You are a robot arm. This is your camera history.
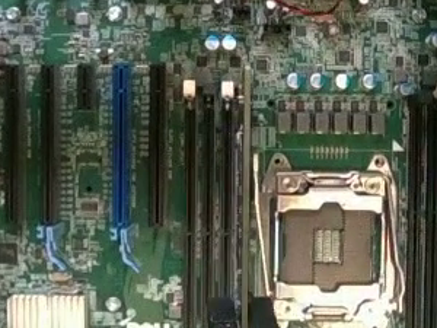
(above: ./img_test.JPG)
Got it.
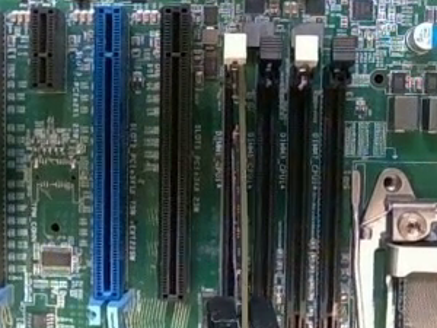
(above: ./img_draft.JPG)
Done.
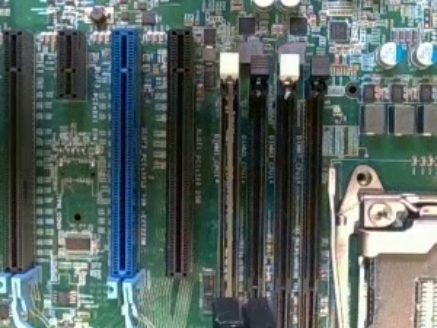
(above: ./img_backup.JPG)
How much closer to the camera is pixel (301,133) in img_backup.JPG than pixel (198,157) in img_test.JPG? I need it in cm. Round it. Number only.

11

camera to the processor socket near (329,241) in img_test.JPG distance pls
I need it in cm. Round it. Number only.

32

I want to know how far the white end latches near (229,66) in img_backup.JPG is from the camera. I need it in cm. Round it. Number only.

20

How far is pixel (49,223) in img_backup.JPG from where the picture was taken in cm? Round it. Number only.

22

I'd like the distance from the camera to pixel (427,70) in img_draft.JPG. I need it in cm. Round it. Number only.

18

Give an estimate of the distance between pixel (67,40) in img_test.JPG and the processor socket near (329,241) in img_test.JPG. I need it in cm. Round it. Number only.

19

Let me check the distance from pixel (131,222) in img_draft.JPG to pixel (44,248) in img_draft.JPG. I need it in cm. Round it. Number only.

3

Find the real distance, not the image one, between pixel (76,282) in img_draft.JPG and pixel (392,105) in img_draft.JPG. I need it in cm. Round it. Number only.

11

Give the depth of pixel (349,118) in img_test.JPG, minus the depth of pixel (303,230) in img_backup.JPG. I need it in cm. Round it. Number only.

11

